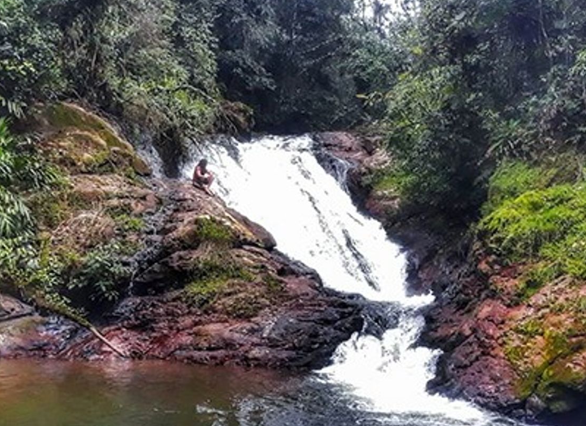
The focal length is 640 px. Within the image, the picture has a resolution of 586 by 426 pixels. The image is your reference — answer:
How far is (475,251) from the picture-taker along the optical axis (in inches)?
410

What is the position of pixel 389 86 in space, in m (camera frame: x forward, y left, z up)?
(25.76, -3.89, 5.11)

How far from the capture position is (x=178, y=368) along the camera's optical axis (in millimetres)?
9346

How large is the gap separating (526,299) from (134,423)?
5226mm

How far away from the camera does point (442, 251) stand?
573 inches

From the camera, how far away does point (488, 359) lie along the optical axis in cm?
823

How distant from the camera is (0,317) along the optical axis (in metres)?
10.00

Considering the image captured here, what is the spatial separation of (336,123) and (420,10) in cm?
961

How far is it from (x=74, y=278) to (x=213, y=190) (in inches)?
212

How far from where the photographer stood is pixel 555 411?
23.4 ft

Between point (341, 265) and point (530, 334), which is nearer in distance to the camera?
point (530, 334)

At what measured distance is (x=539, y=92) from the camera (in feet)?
43.5

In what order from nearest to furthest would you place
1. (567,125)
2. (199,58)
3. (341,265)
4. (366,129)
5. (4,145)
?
(4,145) < (567,125) < (341,265) < (199,58) < (366,129)

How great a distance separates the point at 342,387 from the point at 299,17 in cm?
2035

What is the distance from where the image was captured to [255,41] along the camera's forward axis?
23.5m

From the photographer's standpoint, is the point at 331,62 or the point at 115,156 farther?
the point at 331,62

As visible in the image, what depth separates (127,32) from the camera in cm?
1513

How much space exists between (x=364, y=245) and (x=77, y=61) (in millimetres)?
7873

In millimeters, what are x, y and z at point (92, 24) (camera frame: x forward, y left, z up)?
(13850, 4318, 4057)

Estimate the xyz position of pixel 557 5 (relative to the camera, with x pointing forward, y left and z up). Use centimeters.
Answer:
(1305, -544, 426)

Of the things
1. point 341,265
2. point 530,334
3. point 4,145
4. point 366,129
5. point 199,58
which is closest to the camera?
point 530,334

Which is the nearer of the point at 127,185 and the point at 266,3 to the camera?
the point at 127,185

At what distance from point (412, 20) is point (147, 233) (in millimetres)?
13570
